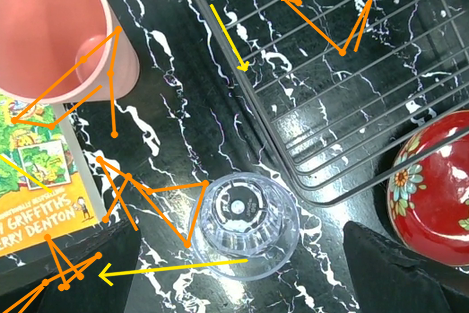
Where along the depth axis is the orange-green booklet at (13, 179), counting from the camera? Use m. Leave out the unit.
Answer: 0.309
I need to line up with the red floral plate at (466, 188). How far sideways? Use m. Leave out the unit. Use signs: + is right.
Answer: 0.227
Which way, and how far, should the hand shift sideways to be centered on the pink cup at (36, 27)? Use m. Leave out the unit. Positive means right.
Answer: -0.155
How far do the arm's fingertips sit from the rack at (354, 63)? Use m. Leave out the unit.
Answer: 0.255
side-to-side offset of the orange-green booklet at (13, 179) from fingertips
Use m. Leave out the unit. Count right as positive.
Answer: -0.208
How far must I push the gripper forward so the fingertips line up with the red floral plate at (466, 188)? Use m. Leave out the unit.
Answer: 0.146
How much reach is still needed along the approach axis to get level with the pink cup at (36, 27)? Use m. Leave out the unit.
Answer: 0.169
